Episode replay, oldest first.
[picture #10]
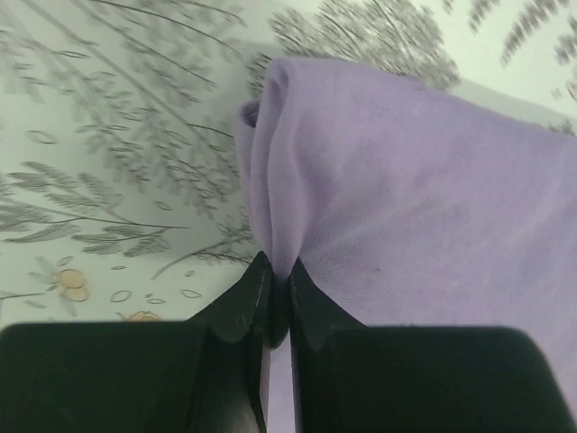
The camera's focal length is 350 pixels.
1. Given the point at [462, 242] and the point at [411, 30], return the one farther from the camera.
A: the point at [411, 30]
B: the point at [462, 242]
B
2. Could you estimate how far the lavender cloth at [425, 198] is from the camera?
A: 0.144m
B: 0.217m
A
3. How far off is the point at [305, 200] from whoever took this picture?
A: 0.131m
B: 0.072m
A
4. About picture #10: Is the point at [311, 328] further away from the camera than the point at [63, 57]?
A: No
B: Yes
A
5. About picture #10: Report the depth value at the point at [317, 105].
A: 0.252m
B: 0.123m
B
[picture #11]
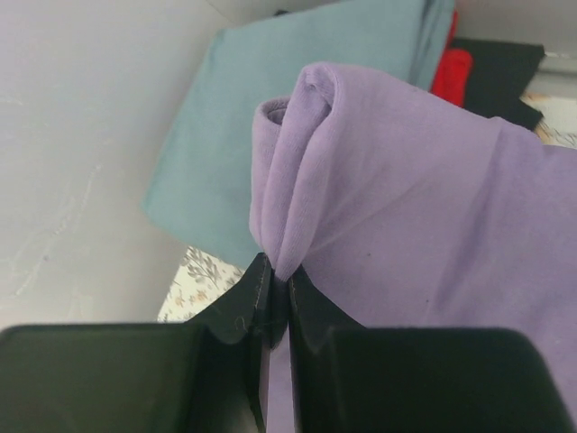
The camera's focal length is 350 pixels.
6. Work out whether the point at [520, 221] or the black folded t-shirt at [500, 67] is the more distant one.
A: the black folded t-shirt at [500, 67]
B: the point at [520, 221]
A
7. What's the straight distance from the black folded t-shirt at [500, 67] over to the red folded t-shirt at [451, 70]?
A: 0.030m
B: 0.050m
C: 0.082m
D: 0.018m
A
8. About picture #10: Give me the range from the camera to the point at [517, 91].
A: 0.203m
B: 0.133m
B
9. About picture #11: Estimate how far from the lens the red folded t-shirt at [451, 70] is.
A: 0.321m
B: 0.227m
B
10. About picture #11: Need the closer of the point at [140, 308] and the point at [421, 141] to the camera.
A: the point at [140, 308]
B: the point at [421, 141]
B
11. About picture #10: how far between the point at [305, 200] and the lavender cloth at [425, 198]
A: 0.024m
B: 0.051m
B
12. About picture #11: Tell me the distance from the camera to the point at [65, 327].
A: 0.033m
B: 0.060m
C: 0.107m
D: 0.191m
A
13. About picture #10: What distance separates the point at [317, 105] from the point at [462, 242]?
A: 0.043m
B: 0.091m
B
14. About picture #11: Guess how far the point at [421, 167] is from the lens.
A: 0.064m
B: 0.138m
B
